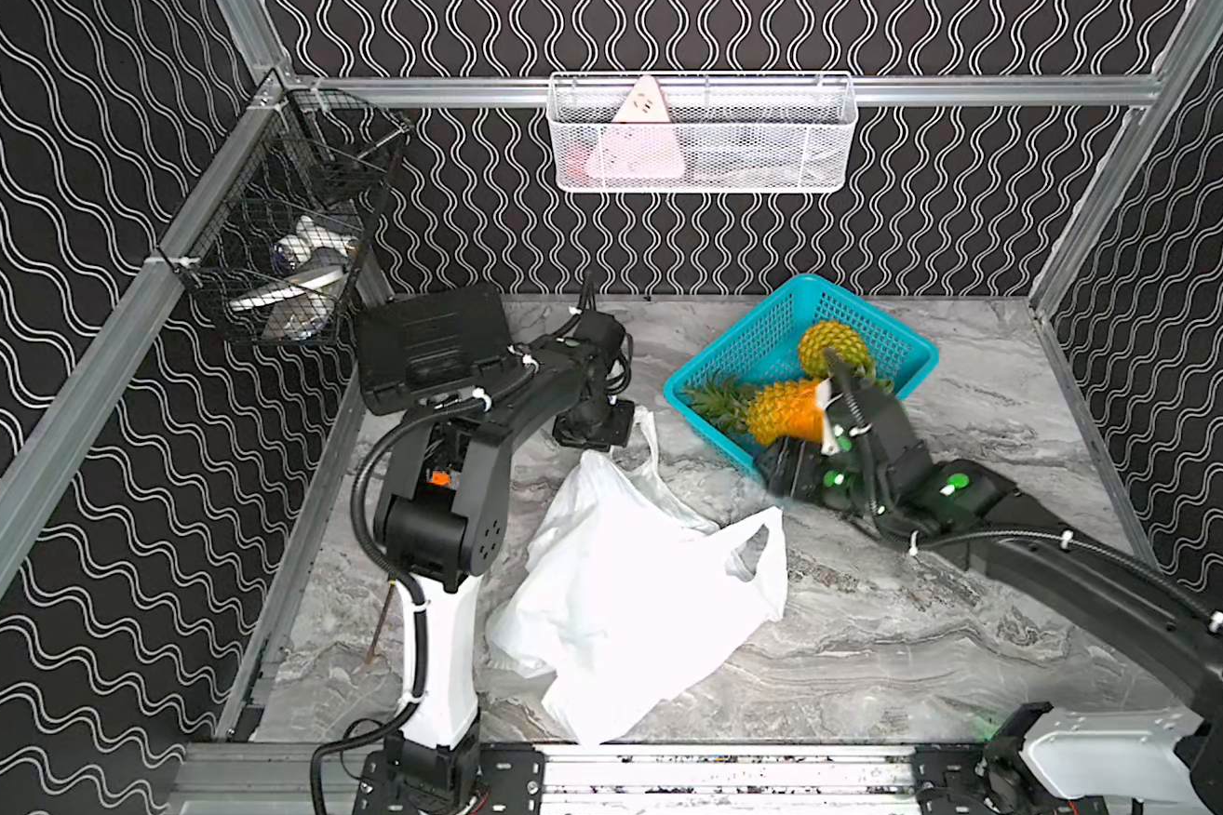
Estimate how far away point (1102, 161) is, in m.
1.05
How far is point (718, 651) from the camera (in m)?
0.80
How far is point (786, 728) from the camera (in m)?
0.80
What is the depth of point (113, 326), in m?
0.66
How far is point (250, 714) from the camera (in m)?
0.82
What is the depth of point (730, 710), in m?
0.81
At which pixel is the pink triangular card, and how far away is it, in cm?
(641, 141), 90.5 cm
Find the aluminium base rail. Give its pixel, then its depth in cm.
(622, 788), 77.4 cm
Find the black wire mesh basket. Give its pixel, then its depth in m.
(275, 249), 0.859 m
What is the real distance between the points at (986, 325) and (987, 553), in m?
0.76
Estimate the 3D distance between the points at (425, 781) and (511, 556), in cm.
30.7
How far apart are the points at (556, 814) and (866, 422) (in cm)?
53.8
